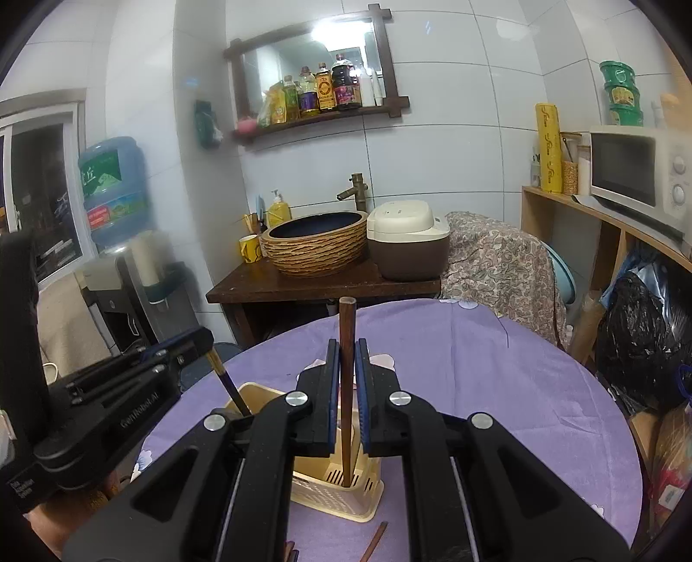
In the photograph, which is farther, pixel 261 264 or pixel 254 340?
pixel 261 264

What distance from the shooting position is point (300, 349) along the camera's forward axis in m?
0.509

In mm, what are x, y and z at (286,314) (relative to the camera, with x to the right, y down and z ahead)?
(-271, 159, 1186)

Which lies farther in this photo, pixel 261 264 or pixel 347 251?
pixel 261 264

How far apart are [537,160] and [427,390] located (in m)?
1.094

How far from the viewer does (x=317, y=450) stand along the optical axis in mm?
62

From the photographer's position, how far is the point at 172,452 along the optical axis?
0.154 ft

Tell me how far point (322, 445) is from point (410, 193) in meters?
1.124

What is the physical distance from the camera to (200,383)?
1.450 feet

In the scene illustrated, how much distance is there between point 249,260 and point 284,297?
387 millimetres

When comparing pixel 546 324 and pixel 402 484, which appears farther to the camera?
pixel 546 324

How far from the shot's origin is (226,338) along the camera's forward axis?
3.368 feet

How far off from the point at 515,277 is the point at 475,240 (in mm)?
166

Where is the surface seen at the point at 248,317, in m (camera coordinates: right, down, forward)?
(-0.362, 0.141, 0.926)

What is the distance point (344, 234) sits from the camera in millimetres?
783

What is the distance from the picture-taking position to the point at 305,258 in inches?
31.13

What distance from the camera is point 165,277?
2.457ft

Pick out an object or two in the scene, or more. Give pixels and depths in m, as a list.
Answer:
- brown wooden chopstick (346, 329): 0.113 m
- holder (342, 497): 0.154 m
